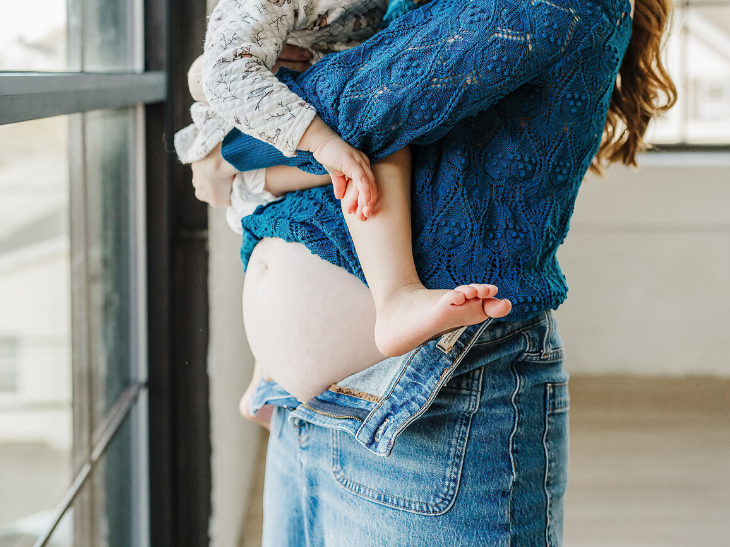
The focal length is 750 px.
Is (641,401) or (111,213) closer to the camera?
(111,213)

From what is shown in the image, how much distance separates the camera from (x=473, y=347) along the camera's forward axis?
746 millimetres

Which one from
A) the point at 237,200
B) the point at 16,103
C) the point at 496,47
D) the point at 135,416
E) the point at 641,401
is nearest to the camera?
the point at 496,47

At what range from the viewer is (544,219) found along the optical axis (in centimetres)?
73

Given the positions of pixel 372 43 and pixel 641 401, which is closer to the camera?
pixel 372 43

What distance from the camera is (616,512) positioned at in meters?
2.41

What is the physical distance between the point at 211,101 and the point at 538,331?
0.41 m

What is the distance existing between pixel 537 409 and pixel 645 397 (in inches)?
109

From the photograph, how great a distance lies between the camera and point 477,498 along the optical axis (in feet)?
2.42

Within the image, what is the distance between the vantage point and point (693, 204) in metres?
3.29

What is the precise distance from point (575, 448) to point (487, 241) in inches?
93.3

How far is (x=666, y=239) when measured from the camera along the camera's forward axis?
3.33m

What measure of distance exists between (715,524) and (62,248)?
6.98ft

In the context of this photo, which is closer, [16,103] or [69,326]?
[16,103]

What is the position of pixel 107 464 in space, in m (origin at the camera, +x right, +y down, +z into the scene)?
(-0.46, 0.34, 1.33)

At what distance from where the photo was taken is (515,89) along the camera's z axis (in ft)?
2.29

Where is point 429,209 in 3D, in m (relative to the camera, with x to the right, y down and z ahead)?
(0.06, -0.06, 0.72)

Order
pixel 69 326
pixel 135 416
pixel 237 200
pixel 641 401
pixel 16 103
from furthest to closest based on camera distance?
pixel 641 401
pixel 135 416
pixel 69 326
pixel 237 200
pixel 16 103

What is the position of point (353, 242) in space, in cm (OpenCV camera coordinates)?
(-1, -3, 74)

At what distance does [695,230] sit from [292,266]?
2959mm

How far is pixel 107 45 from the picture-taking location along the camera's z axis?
127 cm

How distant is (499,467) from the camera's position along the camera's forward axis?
29.4 inches

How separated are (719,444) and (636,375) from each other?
590mm
